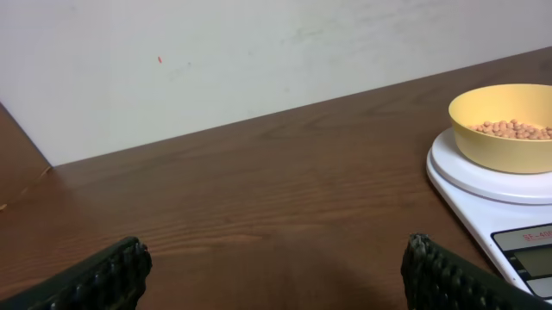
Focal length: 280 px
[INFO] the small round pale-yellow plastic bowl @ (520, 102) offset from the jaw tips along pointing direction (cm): 23.0
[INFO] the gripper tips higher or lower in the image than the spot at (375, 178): lower
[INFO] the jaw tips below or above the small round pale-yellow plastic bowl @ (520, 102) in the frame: below
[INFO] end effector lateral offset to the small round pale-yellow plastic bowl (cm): right 26.8
